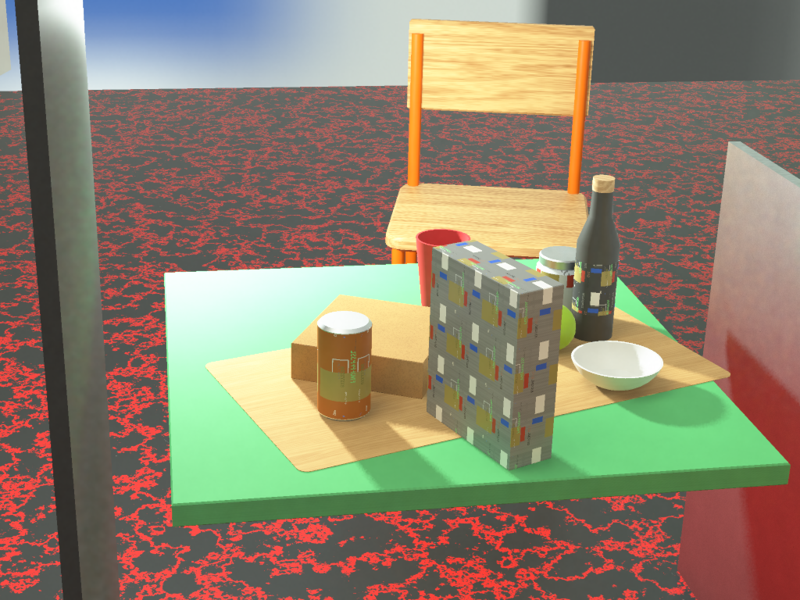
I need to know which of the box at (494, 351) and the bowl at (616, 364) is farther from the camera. the bowl
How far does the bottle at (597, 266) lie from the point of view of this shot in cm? about 182 centimeters
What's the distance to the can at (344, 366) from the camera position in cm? about 158 centimeters
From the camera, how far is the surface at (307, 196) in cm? about 460 centimeters
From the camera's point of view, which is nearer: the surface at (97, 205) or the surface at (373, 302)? the surface at (373, 302)
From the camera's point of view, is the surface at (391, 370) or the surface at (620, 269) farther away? the surface at (620, 269)
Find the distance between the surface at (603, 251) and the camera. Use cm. about 181 centimeters
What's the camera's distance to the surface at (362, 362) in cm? about 159 centimeters
